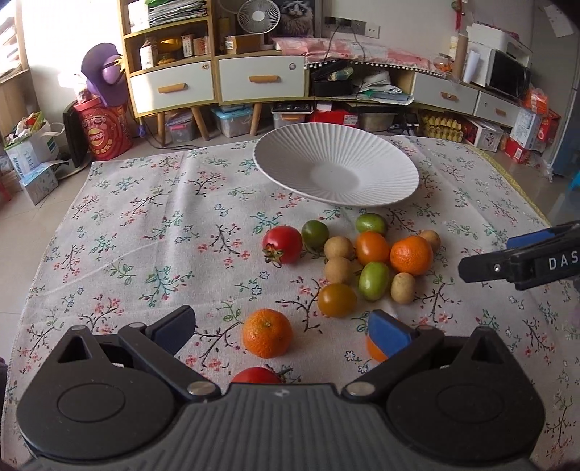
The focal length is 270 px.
Question: In a Ken Burns effect going from the mandarin near [411, 254] to the red tomato near [282, 241], does the view drift right or left? Return JSON.
Answer: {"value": "left"}

Question: To put the mandarin near [411, 254] on the opposite side of the red tomato near [282, 241] in the camera's view, should it be moved right or left? Return JSON.
Answer: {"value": "left"}

Question: If the robot turns its camera a little to the left, does the red bucket near [105, 126] move toward the middle of the view? Return JSON.
Answer: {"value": "yes"}

Question: Once the photo is flipped top to bottom, which side of the frame holds the red bucket near [105, 126], left or right? Return JSON.
Answer: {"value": "left"}

